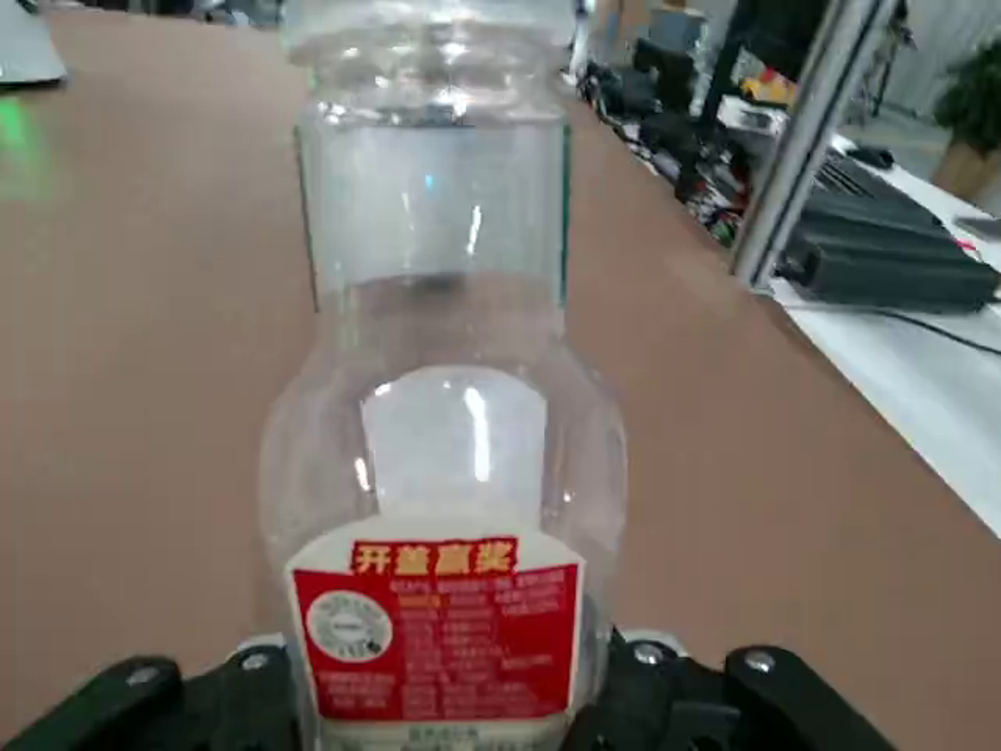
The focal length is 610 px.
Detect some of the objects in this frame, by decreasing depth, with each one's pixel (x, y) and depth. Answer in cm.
- black electronic device: [859, 240]; 77.3 cm
- metal post: [846, 39]; 55.8 cm
- black electronic device: [652, 697]; 11.1 cm

